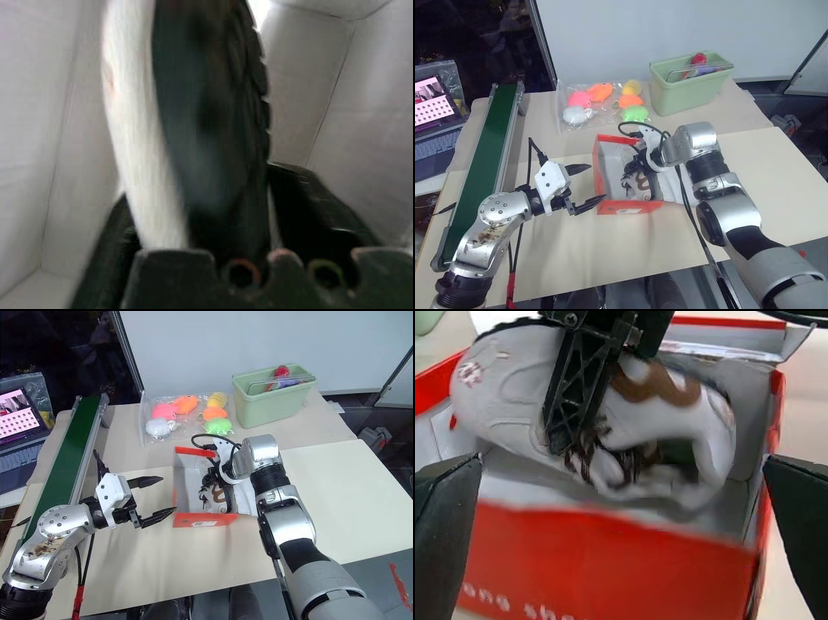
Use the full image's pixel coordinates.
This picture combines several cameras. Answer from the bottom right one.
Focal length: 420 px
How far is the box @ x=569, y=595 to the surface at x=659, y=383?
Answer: About 10.0 centimetres
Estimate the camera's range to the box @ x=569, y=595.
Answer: About 15.9 centimetres
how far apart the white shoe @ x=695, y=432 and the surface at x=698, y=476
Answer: About 2.7 centimetres
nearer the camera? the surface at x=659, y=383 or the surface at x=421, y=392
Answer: The surface at x=659, y=383
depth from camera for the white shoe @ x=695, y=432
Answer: About 19.4 centimetres
